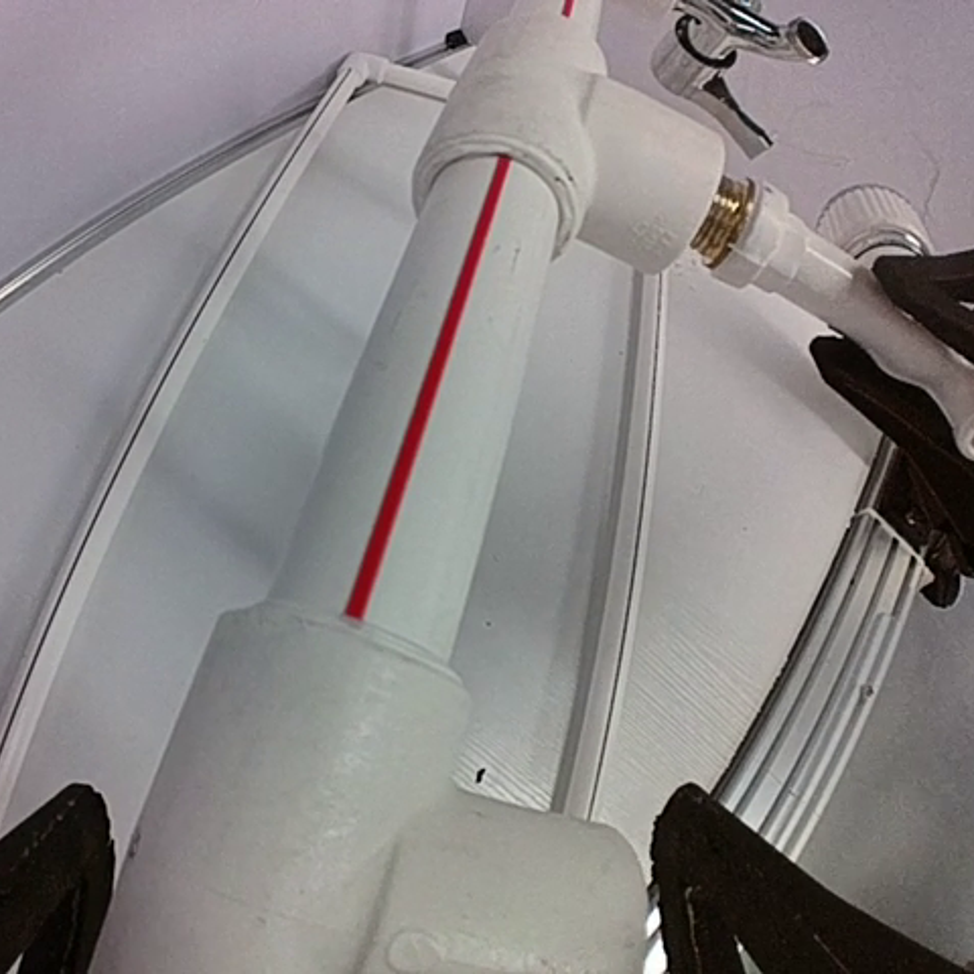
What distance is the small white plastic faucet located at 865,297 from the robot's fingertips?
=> 15.6 cm
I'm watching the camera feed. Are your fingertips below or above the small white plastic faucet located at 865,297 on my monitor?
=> below
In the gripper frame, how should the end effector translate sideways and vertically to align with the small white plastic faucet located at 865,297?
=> right by 11.5 cm, up by 6.7 cm
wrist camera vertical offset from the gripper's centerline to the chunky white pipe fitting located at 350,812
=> up by 2.6 cm
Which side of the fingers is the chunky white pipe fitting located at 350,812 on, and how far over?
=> left by 0.4 cm
